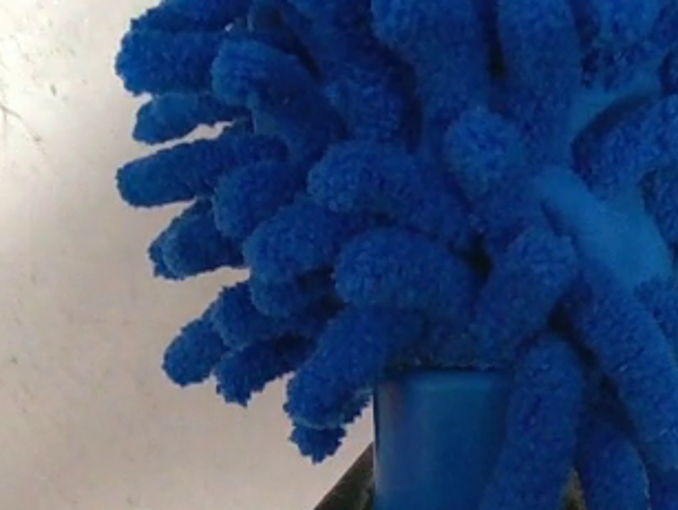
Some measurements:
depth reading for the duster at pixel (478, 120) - 9.7 cm.
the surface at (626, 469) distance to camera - 10.0 cm.
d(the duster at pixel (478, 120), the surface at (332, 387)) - 3.6 cm.
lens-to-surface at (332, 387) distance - 10.5 cm.
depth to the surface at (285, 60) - 10.9 cm.
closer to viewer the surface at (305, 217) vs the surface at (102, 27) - The surface at (305, 217).
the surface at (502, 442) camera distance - 10.1 cm.
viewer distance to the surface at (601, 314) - 9.8 cm.
